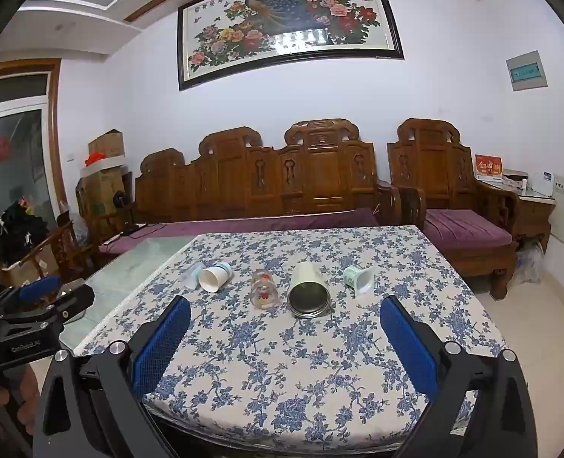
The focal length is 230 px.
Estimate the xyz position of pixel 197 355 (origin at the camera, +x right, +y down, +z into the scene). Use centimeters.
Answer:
(-17.0, 25.1, 39.1)

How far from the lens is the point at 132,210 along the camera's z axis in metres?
1.938

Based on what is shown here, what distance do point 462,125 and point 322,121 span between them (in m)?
1.116

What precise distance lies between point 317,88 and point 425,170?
0.963 metres

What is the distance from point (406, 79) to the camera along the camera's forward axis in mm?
1263

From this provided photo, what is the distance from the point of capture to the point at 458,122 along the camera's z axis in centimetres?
124.8

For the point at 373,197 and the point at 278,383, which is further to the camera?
the point at 373,197

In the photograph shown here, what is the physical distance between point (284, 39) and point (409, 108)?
3.511 ft

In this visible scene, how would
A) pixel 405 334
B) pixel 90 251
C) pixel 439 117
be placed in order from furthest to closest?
pixel 90 251 → pixel 439 117 → pixel 405 334

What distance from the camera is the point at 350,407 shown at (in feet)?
0.853

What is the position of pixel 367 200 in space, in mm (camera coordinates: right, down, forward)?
(580, -195, 1503)

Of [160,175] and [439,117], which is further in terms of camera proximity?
[160,175]

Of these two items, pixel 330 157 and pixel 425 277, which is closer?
pixel 425 277

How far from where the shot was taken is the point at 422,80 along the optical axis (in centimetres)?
122.7

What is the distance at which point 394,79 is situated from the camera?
4.218 ft

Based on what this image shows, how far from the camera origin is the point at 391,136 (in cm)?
143.7

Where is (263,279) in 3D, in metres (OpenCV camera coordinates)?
(-0.045, 0.119, 0.542)

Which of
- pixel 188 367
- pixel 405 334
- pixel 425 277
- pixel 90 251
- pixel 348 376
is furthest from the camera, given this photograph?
pixel 90 251

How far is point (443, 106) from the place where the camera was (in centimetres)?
124.8

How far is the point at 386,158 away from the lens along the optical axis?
1494mm

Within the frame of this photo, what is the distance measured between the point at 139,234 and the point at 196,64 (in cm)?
149.8

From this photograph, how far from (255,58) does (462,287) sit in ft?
6.175

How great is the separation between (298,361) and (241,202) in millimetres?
1454
